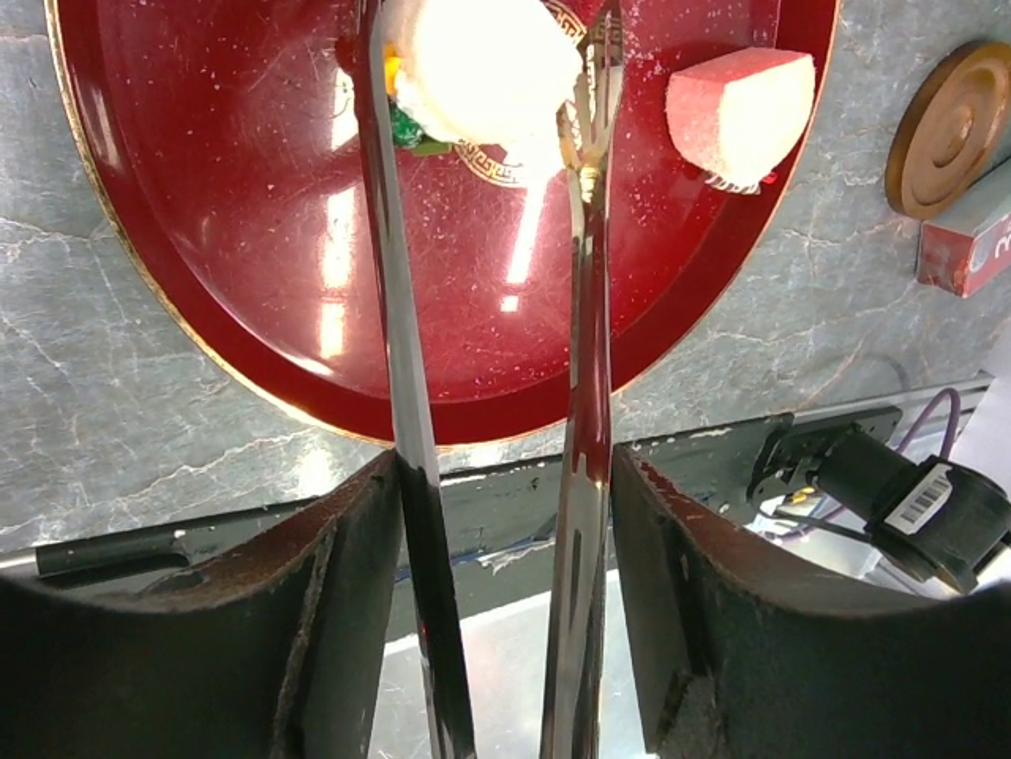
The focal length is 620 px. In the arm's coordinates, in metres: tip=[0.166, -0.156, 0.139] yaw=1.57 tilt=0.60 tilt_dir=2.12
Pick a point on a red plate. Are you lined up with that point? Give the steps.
Red plate: at (212, 119)
Spot straight below the gripper: (342, 281)
Gap right in the image ≈ -0.034 m
Gap up in the image ≈ 0.063 m
Image right, in the arm's axes = (cos(yaw), sin(yaw)) = (cos(1.57), sin(1.57)) = (0.001, 1.000)
Image up, in the arm's axes = (-sin(yaw), cos(yaw)) = (-1.000, 0.001)
Move = gap right · image right + gap up · image up = -0.034 · (0.001, 1.000) + 0.063 · (-1.000, 0.001) = (-0.063, -0.034) m
Goal = tip + move = (0.166, -0.156) + (-0.063, -0.034) = (0.103, -0.190) m
Length of the move = √((-0.063)² + (-0.034)²) = 0.072 m
Lined up (within 0.02 m)? 0.072 ≥ 0.02, so no
